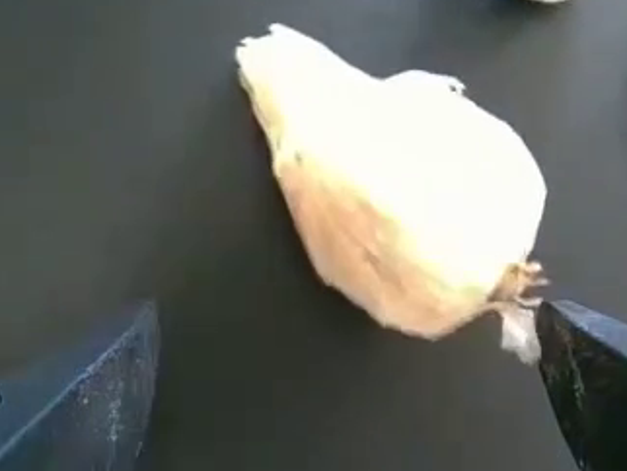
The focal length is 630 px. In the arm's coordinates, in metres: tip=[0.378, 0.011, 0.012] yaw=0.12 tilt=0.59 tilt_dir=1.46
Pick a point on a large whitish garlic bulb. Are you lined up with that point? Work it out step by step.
Large whitish garlic bulb: at (405, 191)
Where the gripper would land: (365, 340)
Gap right in the image ≈ 0.000 m
Gap up in the image ≈ 0.020 m
Image right, in the arm's axes = (cos(yaw), sin(yaw)) = (cos(0.12), sin(0.12)) = (0.993, 0.120)
Image up, in the arm's axes = (-sin(yaw), cos(yaw)) = (-0.120, 0.993)
Move = gap right × image right + gap up × image up = 0.000 × (0.993, 0.120) + 0.020 × (-0.120, 0.993) = (-0.002, 0.020) m
Target = tip + move = (0.378, 0.011) + (-0.002, 0.020) = (0.376, 0.031) m
Distance to move = √((-0.002)² + 0.020²) = 0.02010 m
Lined up (within 0.02 m)? 0.02010 ≥ 0.02, so no
